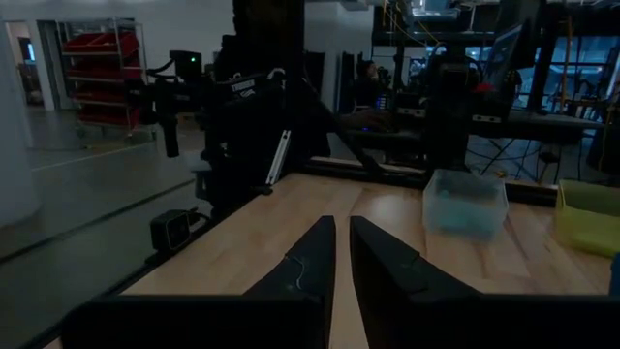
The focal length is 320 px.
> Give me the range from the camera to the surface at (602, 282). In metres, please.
Around 0.411 m.
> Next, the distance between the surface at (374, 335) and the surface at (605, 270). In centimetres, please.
Around 53.8 cm.
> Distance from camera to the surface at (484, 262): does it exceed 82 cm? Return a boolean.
False
